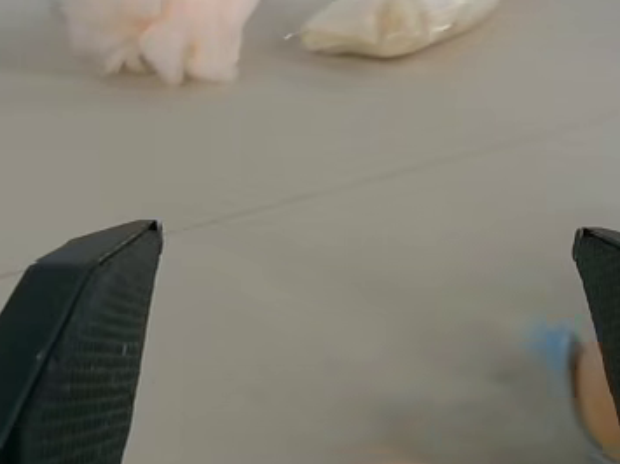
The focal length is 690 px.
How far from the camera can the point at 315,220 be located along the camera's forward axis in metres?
0.25

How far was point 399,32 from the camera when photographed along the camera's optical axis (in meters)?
0.35

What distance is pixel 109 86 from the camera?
0.34m

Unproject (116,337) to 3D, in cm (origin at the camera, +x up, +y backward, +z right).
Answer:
(-1.2, -8.2, -2.3)

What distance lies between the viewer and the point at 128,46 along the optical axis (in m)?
0.33

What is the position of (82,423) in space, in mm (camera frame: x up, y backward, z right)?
(-19, -71, -23)

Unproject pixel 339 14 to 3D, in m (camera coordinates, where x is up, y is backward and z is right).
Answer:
(0.115, -0.358, 0.016)

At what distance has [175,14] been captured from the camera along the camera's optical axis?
0.33m

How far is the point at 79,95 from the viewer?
33.5 cm

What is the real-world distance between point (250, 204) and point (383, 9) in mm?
150

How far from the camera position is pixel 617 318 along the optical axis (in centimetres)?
9.1

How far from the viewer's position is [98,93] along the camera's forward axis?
0.34m

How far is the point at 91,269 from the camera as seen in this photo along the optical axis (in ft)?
0.25
